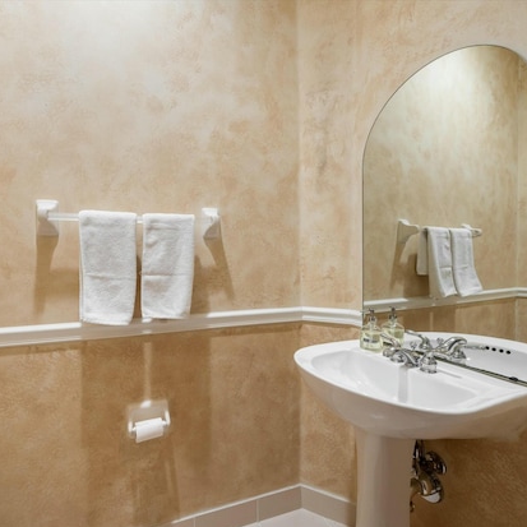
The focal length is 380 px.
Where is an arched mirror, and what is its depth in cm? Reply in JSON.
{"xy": [457, 184], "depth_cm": 109.8}
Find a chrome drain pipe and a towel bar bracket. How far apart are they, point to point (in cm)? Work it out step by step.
Chrome drain pipe: pixel (426, 475), depth ~ 107.9 cm
Towel bar bracket: pixel (55, 217), depth ~ 114.2 cm
Gap across the image ~ 131.2 cm
Depth gap = 114.2 - 107.9 = 6.3 cm
Distance = sqrt(gap across the image**2 + depth gap**2) = sqrt(131.2**2 + 6.3**2) = 131.4 cm
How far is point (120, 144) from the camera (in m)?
1.244
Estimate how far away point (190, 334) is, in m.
1.341
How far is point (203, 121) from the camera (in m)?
1.340
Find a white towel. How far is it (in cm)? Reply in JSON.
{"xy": [107, 267], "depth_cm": 117.5}
